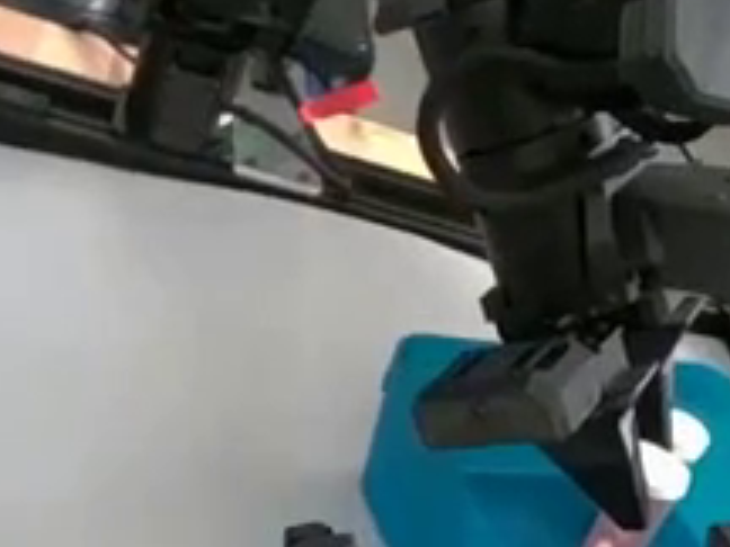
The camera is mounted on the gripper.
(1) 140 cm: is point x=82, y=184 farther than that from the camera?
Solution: no
